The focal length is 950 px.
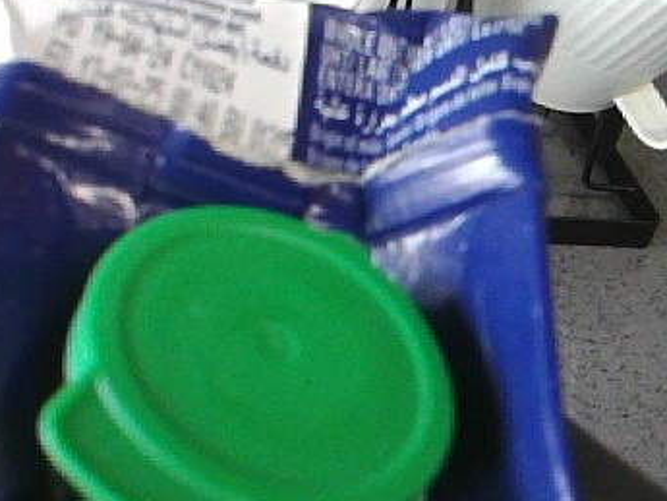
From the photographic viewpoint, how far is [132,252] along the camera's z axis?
7.6 cm

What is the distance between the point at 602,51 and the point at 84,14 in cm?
28.2

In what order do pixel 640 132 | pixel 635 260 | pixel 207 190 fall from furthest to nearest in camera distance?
1. pixel 635 260
2. pixel 640 132
3. pixel 207 190

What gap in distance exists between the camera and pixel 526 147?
0.084 meters

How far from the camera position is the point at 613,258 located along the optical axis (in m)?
0.410

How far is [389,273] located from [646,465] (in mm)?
263

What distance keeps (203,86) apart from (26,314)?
0.098ft

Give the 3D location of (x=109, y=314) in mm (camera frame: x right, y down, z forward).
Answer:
(-17, 5, 72)

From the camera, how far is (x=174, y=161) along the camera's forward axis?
0.089m

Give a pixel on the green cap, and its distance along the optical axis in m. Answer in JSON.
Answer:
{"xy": [250, 416], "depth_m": 0.071}

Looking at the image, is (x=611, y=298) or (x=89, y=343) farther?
(x=611, y=298)

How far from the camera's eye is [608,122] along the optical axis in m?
0.432

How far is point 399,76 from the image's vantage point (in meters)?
0.096

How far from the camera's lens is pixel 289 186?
0.304 feet

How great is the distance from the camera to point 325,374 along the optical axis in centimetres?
7.5

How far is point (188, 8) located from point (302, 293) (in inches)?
1.35

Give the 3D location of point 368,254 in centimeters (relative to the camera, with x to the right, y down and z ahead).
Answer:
(0.3, 0.0, 8.6)
